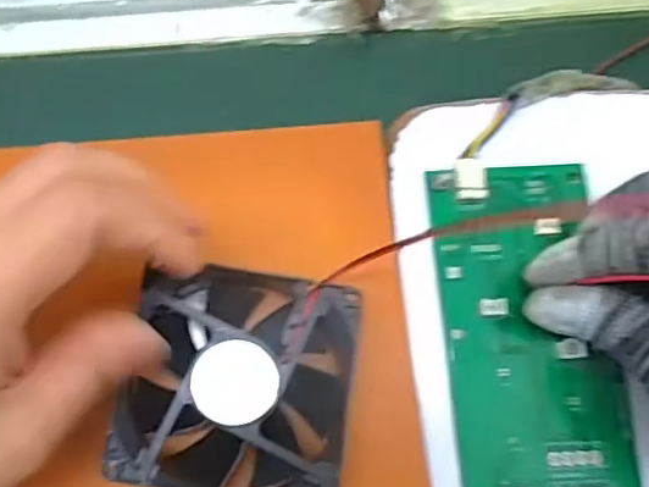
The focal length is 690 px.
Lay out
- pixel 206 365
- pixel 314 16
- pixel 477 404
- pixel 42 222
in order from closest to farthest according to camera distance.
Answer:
1. pixel 42 222
2. pixel 206 365
3. pixel 477 404
4. pixel 314 16

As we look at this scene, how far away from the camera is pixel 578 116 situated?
0.310m

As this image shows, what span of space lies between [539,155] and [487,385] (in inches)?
3.83

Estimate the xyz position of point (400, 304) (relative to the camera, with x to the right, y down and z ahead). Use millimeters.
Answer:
(28, 24, 283)

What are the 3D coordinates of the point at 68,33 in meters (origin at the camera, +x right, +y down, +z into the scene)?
(-0.126, -0.103, 0.318)

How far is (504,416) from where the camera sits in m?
0.275

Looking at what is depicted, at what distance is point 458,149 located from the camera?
29.7 centimetres

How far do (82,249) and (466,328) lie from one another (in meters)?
0.162

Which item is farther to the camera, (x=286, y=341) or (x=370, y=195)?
(x=370, y=195)

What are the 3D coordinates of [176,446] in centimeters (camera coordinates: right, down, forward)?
(-5.6, 7.5, 25.0)

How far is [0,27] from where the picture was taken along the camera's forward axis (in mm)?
317

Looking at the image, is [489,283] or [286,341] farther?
[489,283]

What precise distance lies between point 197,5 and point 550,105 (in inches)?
6.51

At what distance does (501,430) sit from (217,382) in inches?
4.39

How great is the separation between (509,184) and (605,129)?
50 mm

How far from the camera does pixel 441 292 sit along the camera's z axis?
28.6 centimetres

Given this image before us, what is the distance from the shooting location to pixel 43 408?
18.9cm

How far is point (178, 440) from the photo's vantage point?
0.250m

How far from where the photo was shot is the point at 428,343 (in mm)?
280

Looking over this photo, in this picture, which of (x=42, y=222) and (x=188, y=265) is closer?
(x=42, y=222)

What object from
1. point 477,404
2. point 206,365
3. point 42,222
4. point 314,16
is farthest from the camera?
point 314,16

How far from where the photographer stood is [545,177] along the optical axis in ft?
0.983
